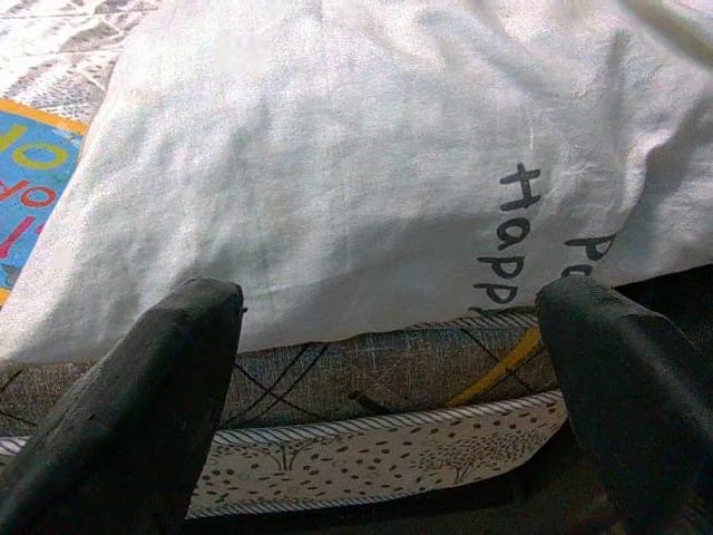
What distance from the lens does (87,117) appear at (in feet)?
1.177

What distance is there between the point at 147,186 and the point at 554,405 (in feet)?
0.915

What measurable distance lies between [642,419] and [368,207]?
0.126m

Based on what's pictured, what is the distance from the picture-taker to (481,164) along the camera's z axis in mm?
178

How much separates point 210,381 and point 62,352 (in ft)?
0.409

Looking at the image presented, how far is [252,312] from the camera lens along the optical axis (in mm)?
186

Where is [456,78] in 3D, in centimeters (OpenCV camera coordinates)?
(3.8, -7.3, 17.6)

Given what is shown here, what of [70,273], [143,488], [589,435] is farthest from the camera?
[70,273]

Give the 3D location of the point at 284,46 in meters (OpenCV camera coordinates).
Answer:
(-0.030, -0.088, 0.181)

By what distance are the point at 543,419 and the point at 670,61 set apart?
23.7 cm

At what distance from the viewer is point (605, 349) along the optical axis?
3.00 inches

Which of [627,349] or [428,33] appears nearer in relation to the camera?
[627,349]

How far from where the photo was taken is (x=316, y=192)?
0.574 feet

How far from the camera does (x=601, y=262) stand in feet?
0.684

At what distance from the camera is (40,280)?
0.168 m

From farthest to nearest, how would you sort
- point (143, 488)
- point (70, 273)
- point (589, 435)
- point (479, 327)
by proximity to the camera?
point (479, 327) → point (70, 273) → point (589, 435) → point (143, 488)

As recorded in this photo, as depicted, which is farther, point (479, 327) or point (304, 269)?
point (479, 327)

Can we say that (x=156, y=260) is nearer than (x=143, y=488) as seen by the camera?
No

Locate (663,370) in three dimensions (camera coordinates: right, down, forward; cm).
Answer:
(4.3, 1.5, 6.4)

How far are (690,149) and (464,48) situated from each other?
3.95 inches

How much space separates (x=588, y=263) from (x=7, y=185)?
31.9cm

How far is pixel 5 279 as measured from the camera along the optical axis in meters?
0.218

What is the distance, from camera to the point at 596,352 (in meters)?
0.079
